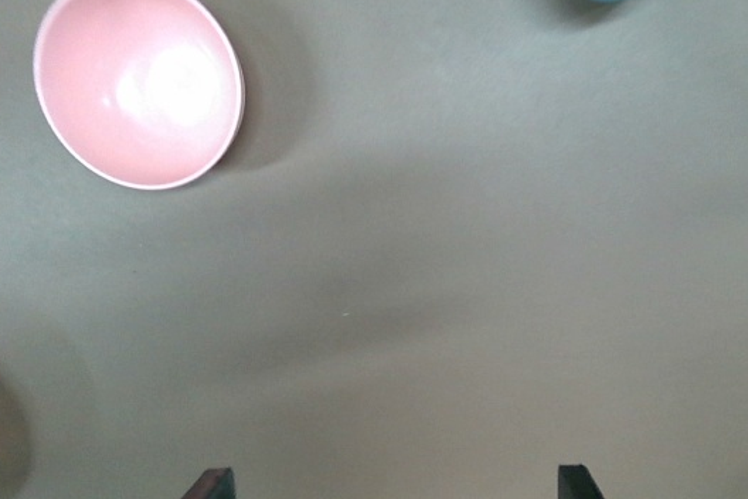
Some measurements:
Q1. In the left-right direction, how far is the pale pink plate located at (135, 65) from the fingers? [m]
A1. left: 0.203

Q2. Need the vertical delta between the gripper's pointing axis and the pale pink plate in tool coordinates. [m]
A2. up: 0.182

